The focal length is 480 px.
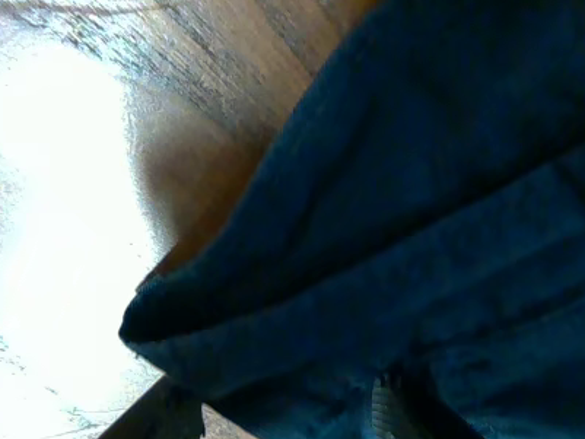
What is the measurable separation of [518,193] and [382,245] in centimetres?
2.4

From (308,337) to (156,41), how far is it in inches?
2.18

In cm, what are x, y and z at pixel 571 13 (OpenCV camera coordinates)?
(4.1, -3.0, 7.0)

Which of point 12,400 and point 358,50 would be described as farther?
point 12,400

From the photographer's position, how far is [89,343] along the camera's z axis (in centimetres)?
9.0

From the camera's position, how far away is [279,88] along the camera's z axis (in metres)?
0.071

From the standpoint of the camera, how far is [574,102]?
3.00 inches

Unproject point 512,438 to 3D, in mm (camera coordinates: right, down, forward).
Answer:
(49, 49, 105)

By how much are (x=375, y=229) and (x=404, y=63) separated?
0.028 m

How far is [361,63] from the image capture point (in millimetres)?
70

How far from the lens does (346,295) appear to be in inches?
3.34

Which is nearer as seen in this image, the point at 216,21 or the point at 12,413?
the point at 216,21

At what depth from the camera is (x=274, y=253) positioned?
0.083 meters

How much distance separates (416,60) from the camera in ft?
0.233

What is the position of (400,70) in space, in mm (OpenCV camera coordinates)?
(16, -22, 71)

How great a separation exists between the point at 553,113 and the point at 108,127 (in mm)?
70

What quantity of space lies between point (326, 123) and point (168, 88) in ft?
0.079

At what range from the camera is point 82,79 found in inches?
2.68

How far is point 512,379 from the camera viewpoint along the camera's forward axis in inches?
3.82

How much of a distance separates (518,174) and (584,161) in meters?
0.011
